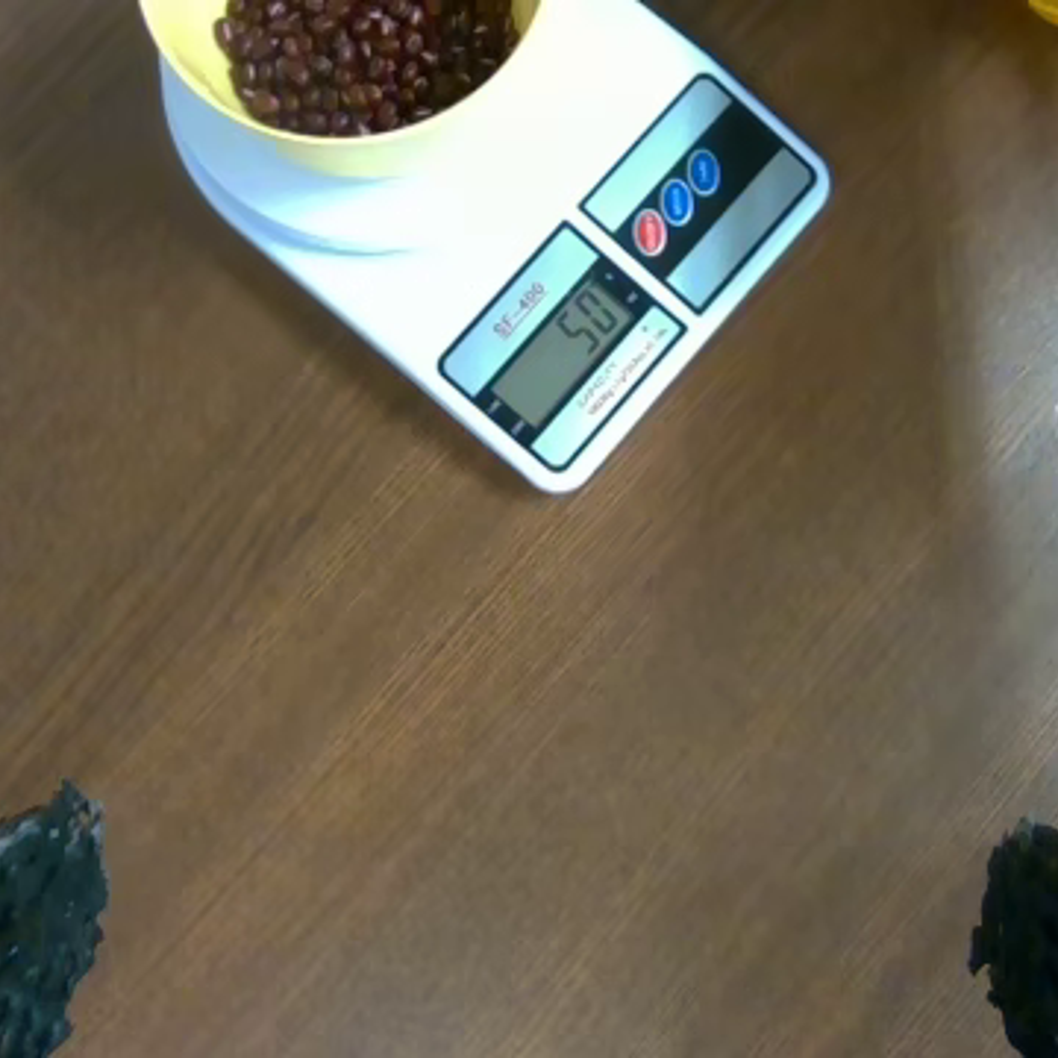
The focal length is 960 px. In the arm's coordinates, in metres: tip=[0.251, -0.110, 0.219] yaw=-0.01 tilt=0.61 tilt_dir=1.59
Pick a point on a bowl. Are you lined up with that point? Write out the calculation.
Bowl: pixel (398, 151)
Going straight down, the gripper lands at: (565, 733)
Error right in the image ≈ -0.050 m
Error up in the image ≈ 0.168 m
Image right, in the arm's axes = (cos(yaw), sin(yaw)) = (cos(-0.01), sin(-0.01)) = (1.000, -0.010)
Image up, in the arm's axes = (-sin(yaw), cos(yaw)) = (0.010, 1.000)
Move = error right · image right + error up · image up = -0.050 · (1.000, -0.010) + 0.168 · (0.010, 1.000) = (-0.048, 0.169) m
New position = tip + move = (0.251, -0.110) + (-0.048, 0.169) = (0.203, 0.059) m
Distance to move = √((-0.048)² + 0.169²) = 0.176 m
Lined up (within 0.02 m)? 0.176 ≥ 0.02, so no
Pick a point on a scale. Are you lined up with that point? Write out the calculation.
Scale: pixel (542, 268)
Going straight down, the gripper lands at: (565, 733)
Error right in the image ≈ -0.010 m
Error up in the image ≈ 0.153 m
Image right, in the arm's axes = (cos(yaw), sin(yaw)) = (cos(-0.01), sin(-0.01)) = (1.000, -0.010)
Image up, in the arm's axes = (-sin(yaw), cos(yaw)) = (0.010, 1.000)
Move = error right · image right + error up · image up = -0.010 · (1.000, -0.010) + 0.153 · (0.010, 1.000) = (-0.008, 0.153) m
New position = tip + move = (0.251, -0.110) + (-0.008, 0.153) = (0.243, 0.043) m
Distance to move = √((-0.008)² + 0.153²) = 0.153 m
Lined up (within 0.02 m)? 0.153 ≥ 0.02, so no
